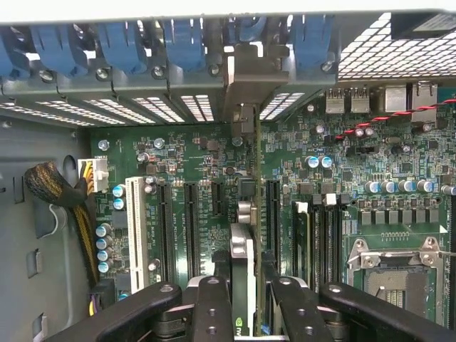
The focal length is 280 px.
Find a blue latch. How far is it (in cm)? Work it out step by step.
Location: (184, 42)
Edges: (166, 46), (202, 42)
Apparent span = sqrt((202 - 166)^2 + (46 - 42)^2) = 36 px
True span: about 1.1 cm
Depth = focal length * true span / apparent span = 280 * 1.1 / 36 = 8.6 cm
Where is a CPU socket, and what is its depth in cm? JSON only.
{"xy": [395, 261], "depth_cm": 21.5}
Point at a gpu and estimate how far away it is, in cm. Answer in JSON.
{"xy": [244, 249], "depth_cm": 13.5}
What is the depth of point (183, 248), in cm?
21.5
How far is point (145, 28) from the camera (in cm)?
9.4
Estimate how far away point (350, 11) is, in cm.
6.1
